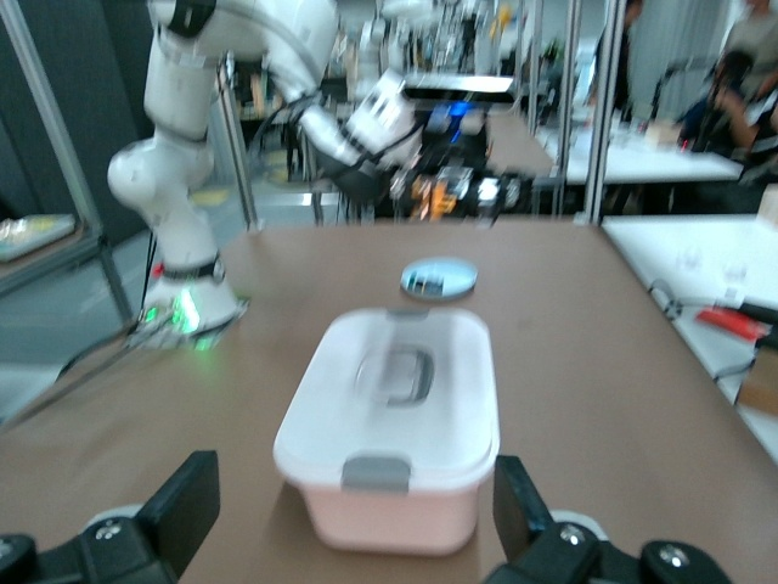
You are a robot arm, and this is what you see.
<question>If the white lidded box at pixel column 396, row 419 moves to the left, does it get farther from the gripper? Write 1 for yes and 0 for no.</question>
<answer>0</answer>
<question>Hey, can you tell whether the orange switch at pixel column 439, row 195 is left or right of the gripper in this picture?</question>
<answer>right</answer>
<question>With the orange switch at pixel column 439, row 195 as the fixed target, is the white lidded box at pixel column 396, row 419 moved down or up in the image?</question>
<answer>up</answer>
